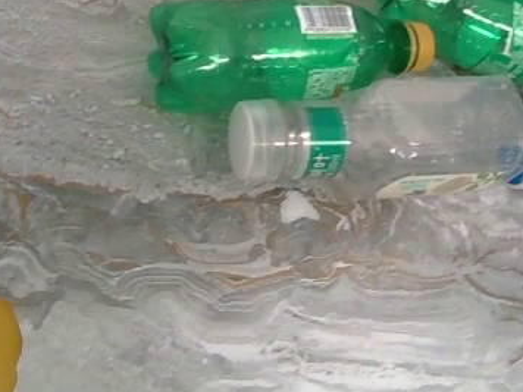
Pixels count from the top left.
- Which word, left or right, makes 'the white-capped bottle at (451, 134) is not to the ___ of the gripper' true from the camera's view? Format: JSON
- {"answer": "left"}
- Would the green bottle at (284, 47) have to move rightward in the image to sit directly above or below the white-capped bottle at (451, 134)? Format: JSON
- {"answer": "yes"}
